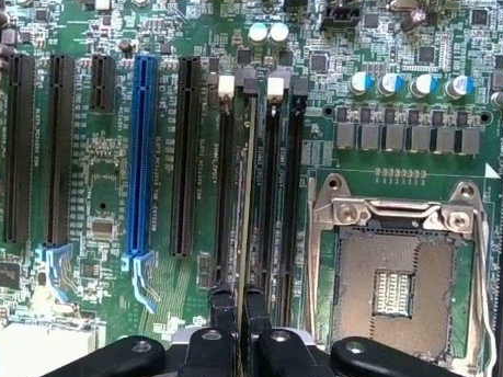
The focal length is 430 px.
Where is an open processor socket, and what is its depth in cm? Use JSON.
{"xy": [393, 282], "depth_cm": 18.9}
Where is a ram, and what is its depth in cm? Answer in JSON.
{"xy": [246, 183], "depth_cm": 19.1}
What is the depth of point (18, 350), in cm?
20.5
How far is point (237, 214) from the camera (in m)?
0.196
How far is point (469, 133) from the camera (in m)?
0.179
